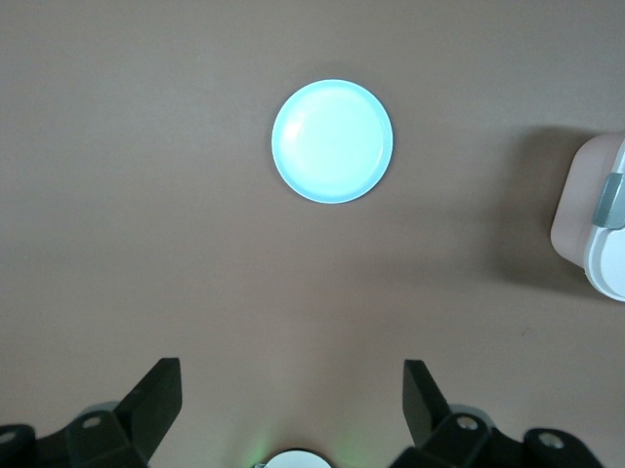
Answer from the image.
From the image, the width of the blue plate is estimated at 7.3 in.
The camera sees the blue plate at a depth of 22.9 in.
